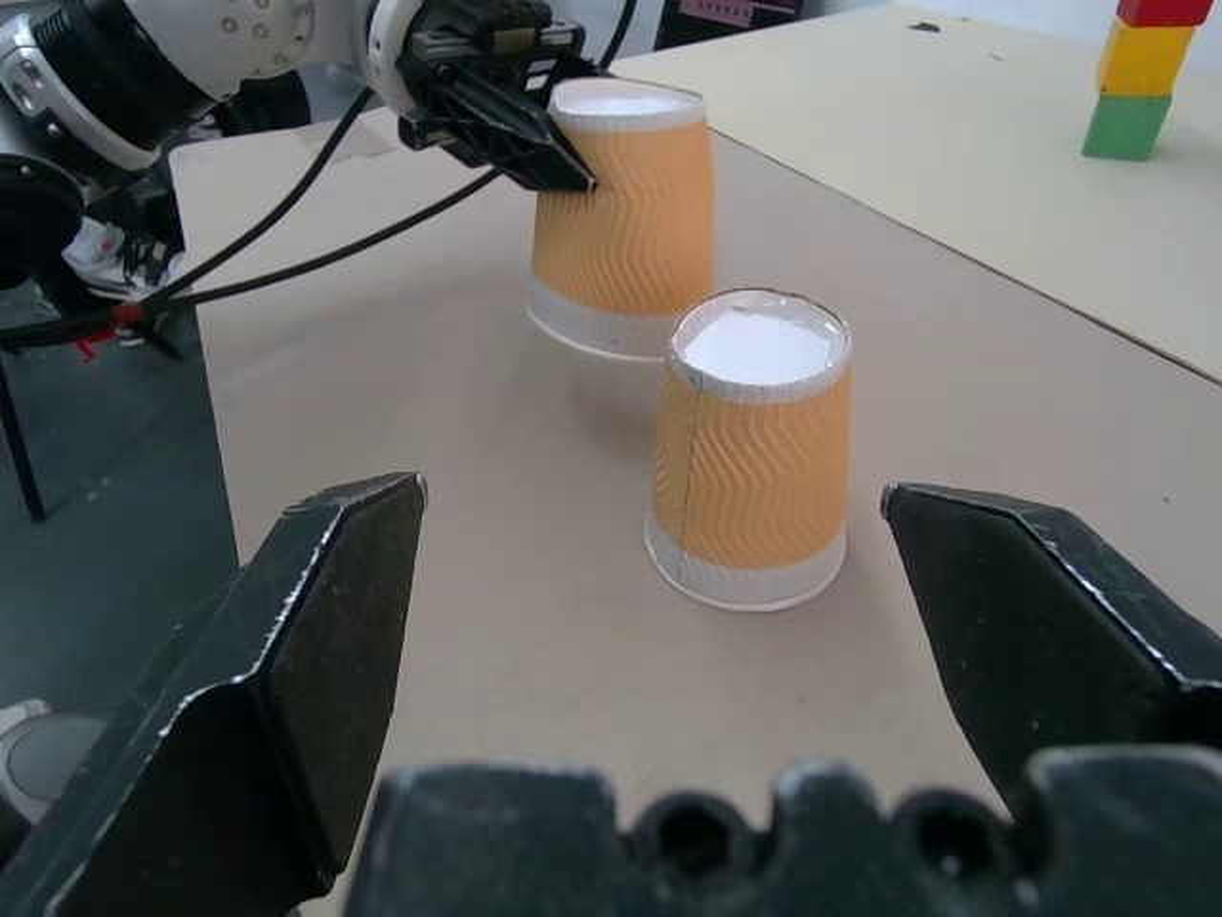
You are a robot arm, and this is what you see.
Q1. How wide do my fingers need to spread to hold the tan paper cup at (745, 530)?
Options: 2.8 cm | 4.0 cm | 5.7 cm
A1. 5.7 cm

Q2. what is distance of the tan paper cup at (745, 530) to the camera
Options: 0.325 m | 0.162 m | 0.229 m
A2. 0.229 m

